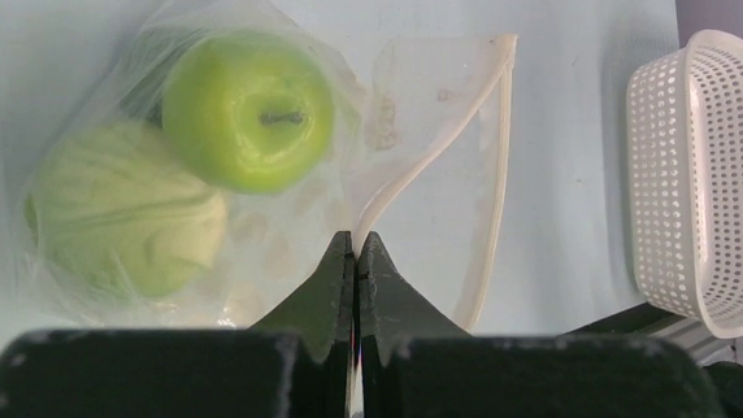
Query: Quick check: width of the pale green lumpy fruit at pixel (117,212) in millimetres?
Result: 101
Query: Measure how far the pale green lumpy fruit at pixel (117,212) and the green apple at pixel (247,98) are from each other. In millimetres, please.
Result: 90
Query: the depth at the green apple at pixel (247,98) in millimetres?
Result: 255
